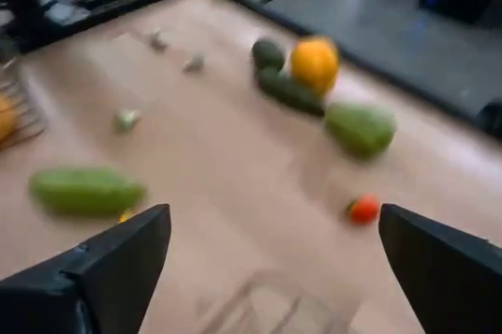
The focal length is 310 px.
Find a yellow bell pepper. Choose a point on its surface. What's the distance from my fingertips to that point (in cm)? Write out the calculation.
Where the fingertips would meet: pixel (281, 217), depth ≈ 10.9 cm
Yellow bell pepper: pixel (314, 56), depth ≈ 47.2 cm
Forward = object depth − fingertip depth = 47.2 − 10.9 = 36.3 cm
Right of the fingertips ≈ 8.6 cm
Down from the fingertips ≈ -18.8 cm
Distance = √(forward² + right² + down²) = √(36.3² + 8.6² + (-18.8)²) = 41.8 cm
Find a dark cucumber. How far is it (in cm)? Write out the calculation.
Position in the image: (276, 84)
Opposite edges: (258, 74), (323, 111)
Size in pixels = √((323 − 258)² + (111 − 74)²) = 75 px
Physical size ≈ 12.3 cm
Depth = focal length × physical size / size in pixels = 310 × 12.3 / 75 = 50.8 cm
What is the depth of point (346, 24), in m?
2.24
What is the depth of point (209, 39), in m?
0.60
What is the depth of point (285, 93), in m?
0.48
